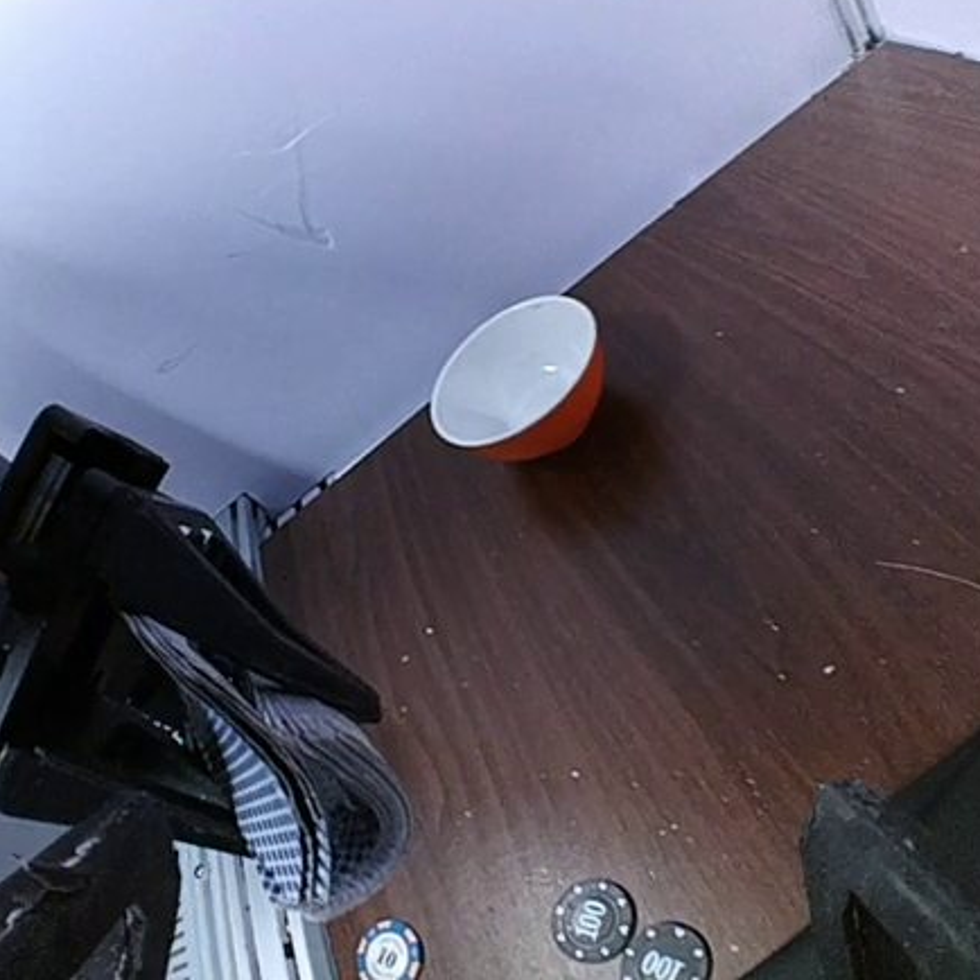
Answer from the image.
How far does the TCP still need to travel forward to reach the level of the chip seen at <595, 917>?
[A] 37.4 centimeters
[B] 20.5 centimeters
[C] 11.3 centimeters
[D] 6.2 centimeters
C
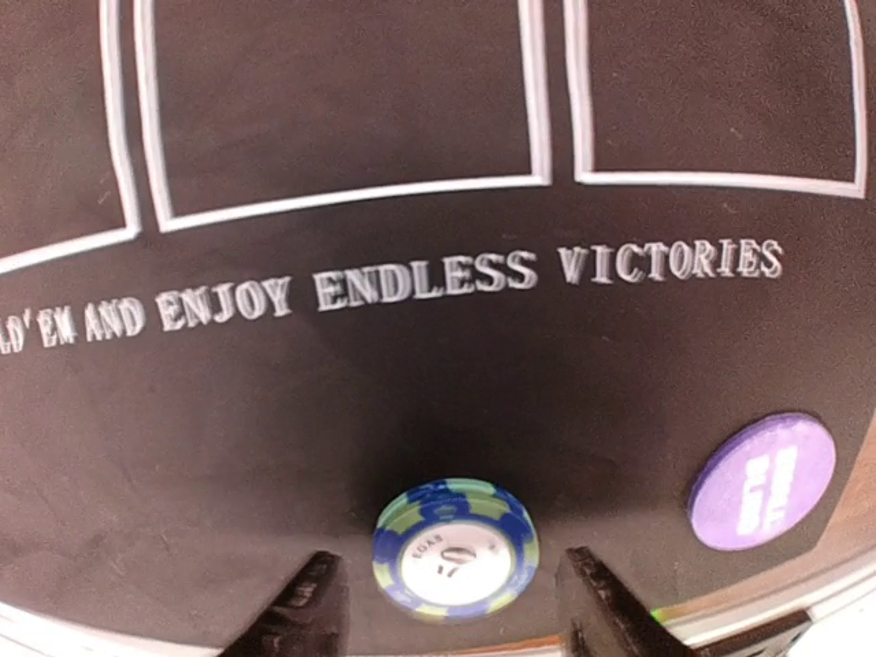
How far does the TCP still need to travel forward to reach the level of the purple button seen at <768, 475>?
1.3 centimeters
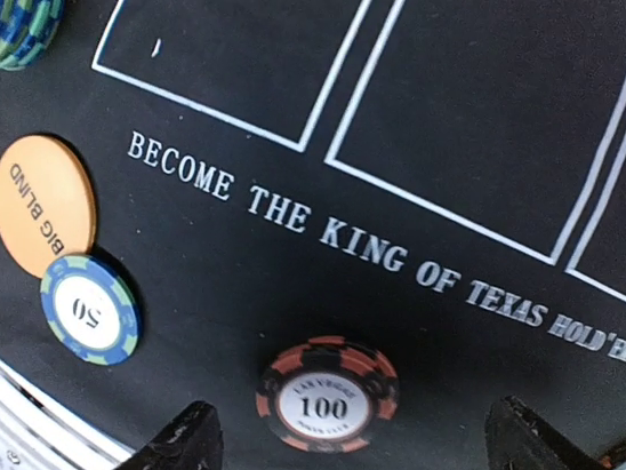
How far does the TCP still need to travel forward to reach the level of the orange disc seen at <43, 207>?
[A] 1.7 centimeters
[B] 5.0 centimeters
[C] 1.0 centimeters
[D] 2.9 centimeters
D
